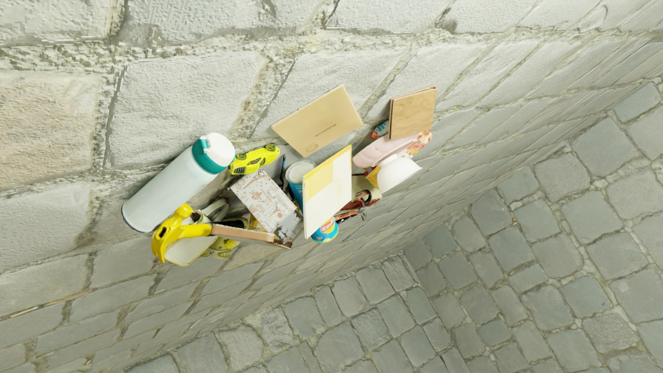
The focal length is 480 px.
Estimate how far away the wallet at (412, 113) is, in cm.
102.1
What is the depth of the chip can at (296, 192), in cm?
108.9
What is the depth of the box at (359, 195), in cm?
133.0
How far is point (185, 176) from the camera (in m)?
0.752
